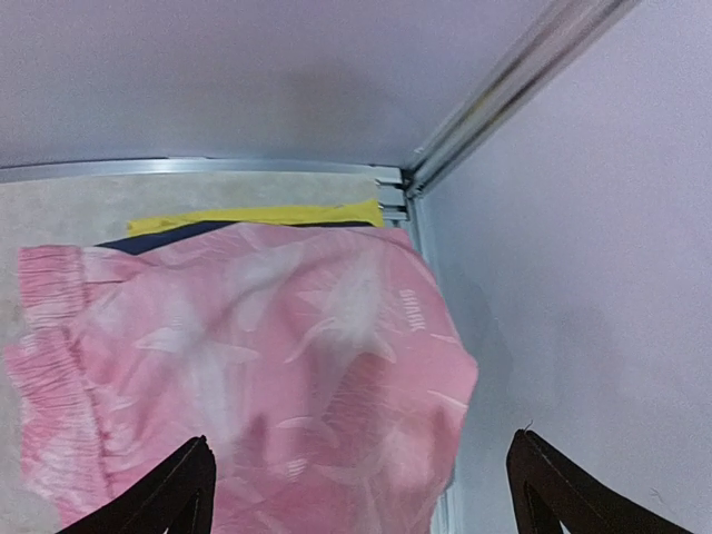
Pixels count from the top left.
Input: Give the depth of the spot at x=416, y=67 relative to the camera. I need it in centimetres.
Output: It's about 28.2 centimetres away.
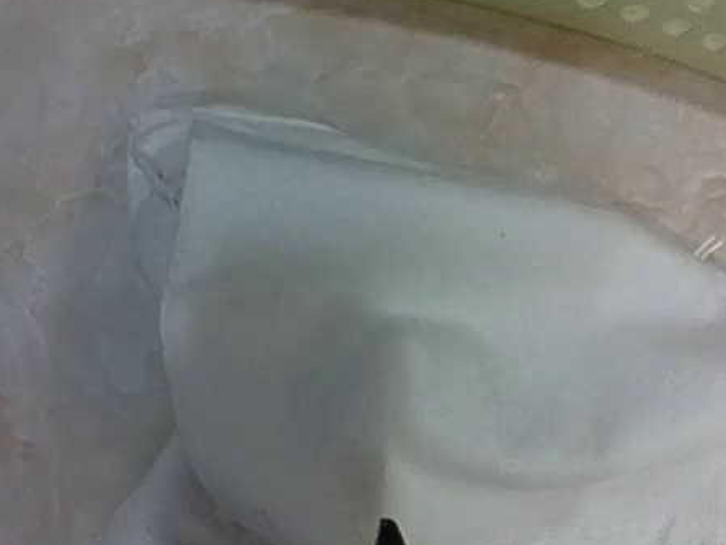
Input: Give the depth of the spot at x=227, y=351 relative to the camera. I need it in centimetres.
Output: It's about 14.7 centimetres away.
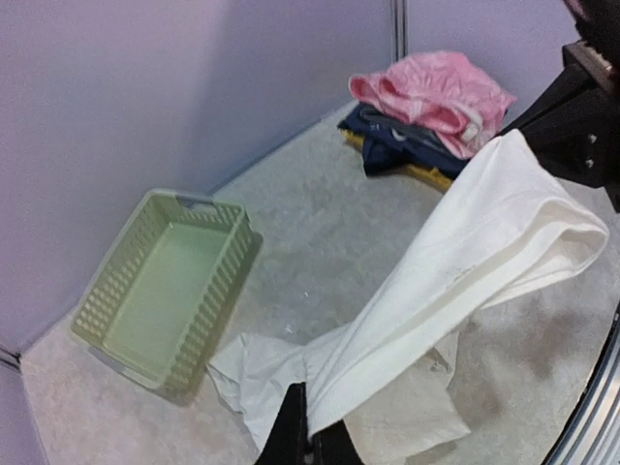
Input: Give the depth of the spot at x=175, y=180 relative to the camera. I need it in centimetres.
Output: It's about 58.0 centimetres away.
